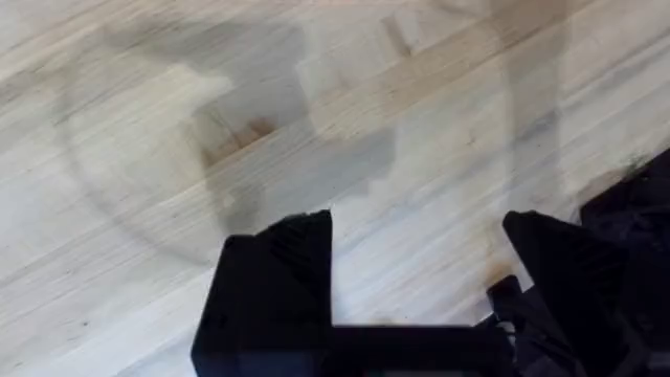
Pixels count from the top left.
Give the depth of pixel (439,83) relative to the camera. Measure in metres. 0.415 metres
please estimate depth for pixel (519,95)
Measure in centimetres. 44.8 centimetres
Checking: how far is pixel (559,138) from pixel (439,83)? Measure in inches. 7.5 inches
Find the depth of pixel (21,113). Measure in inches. 12.3 inches
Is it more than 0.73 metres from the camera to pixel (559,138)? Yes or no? No
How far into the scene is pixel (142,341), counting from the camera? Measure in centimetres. 39.0 centimetres
